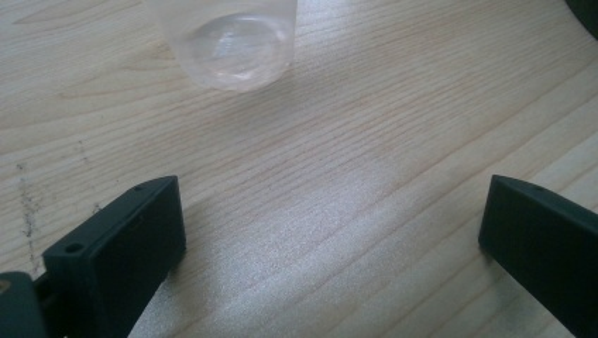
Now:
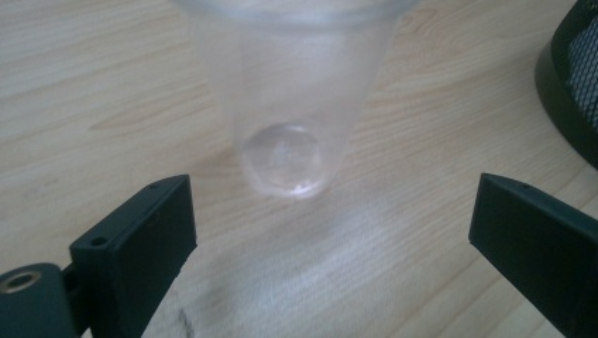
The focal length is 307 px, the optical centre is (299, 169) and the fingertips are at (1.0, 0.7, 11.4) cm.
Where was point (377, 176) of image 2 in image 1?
[339, 67]
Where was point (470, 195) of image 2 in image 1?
[450, 86]
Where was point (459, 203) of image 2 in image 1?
[435, 95]
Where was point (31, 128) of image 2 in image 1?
out of view
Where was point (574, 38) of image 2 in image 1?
out of view
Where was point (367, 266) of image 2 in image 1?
[315, 160]
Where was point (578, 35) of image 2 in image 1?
out of view
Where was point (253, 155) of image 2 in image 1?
[195, 47]
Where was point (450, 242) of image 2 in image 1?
[419, 136]
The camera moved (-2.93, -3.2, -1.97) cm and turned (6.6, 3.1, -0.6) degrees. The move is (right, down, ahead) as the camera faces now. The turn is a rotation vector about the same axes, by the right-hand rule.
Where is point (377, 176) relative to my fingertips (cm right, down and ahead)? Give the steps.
Match in image 1: (339, 67)
Lens distortion: small
With the camera's turn undone = (339, 67) rotated by (-6.6, -3.1, 0.6) degrees = (322, 106)
Shift in y = 106 - 176 = -70 px
Pixels from centre = 106 - 169 = -63 px
Depth = (focal length * move down - pixels from centre * move ahead) / shift = (307 * (-3.2) - (-63) * (-1.97)) / (-70) = (-982.4 - 124.11) / (-70) = -1106.51 / (-70) = 15.8 cm
Right of the camera = (x - centre x) * depth / focal length = (377 - 299) * 15.8 / 307 = 4.0 cm
Down from the camera = (y - centre y) * depth / focal length = (176 - 169) * 15.8 / 307 = 0.4 cm
Offset = (right, down, depth) - fingertips = (4.0, 0.4, 15.8) - (1.0, 0.7, 11.4) = (3.0, -0.3, 4.4) cm
Between the fingers? no
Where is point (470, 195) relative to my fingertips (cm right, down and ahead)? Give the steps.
Match in image 1: (450, 86)
Lens distortion: small
With the camera's turn undone = (450, 86) rotated by (-6.6, -3.1, 0.6) degrees = (427, 126)
Shift in y = 126 - 195 = -69 px
Pixels from centre = 126 - 169 = -43 px
Depth = (focal length * move down - pixels from centre * move ahead) / shift = (307 * (-3.2) - (-43) * (-1.97)) / (-69) = (-982.4 - 84.71) / (-69) = -1067.11 / (-69) = 15.5 cm
Right of the camera = (x - centre x) * depth / focal length = (470 - 299) * 15.5 / 307 = 8.6 cm
Down from the camera = (y - centre y) * depth / focal length = (195 - 169) * 15.5 / 307 = 1.3 cm
Offset = (right, down, depth) - fingertips = (8.6, 1.3, 15.5) - (1.0, 0.7, 11.4) = (7.6, 0.6, 4.1) cm
Between the fingers? no
